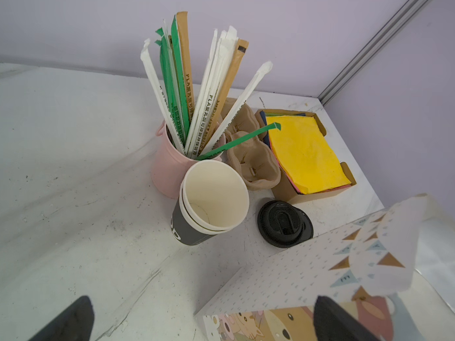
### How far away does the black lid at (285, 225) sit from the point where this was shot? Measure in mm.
417 millimeters.

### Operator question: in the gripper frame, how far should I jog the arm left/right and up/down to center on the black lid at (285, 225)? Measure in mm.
Right by 148 millimeters, then down by 166 millimeters.

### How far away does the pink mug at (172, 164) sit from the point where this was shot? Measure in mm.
316 millimeters.

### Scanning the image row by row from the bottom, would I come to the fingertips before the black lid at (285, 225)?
Yes.

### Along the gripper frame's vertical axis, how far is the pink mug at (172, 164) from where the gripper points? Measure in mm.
Down by 31 millimeters.

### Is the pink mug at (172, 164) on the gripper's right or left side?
Left.

